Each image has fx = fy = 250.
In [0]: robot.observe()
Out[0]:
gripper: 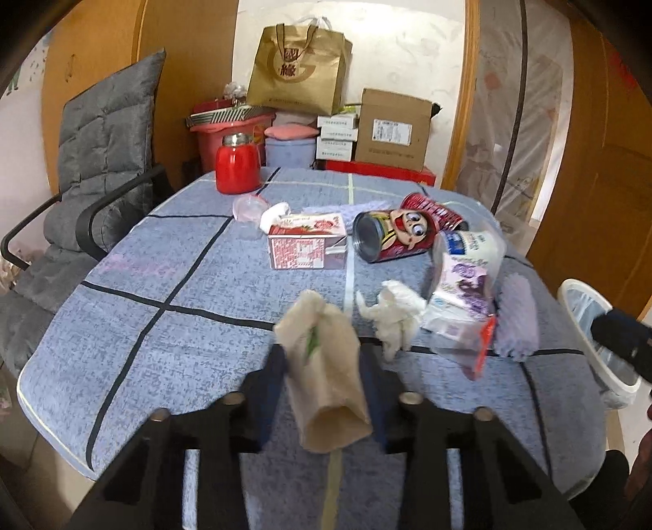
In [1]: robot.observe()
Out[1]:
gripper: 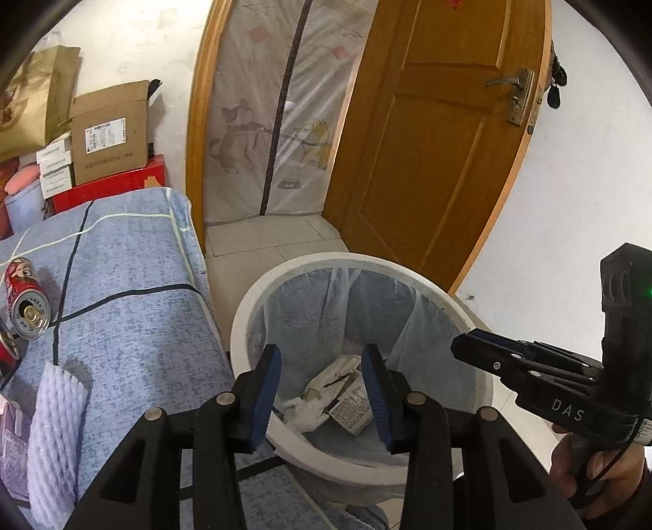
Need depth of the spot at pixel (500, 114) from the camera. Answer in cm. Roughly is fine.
~41 cm
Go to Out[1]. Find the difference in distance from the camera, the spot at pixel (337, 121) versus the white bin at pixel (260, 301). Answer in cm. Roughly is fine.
~97 cm
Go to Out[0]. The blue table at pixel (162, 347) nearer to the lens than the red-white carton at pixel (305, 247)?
yes
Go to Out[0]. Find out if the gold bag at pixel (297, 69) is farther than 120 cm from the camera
no
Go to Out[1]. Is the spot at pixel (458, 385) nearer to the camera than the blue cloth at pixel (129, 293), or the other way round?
the blue cloth at pixel (129, 293)
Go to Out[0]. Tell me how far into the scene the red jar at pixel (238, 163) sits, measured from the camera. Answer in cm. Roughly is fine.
~36 cm
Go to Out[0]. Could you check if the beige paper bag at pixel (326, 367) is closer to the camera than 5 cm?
no
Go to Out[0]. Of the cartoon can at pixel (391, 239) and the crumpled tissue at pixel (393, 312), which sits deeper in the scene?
the cartoon can
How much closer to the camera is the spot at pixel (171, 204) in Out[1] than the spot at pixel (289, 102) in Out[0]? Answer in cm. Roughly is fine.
33 cm
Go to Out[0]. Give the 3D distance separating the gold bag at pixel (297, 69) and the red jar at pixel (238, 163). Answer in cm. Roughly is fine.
~49 cm
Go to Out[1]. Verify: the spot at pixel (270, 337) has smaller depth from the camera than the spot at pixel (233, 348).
no
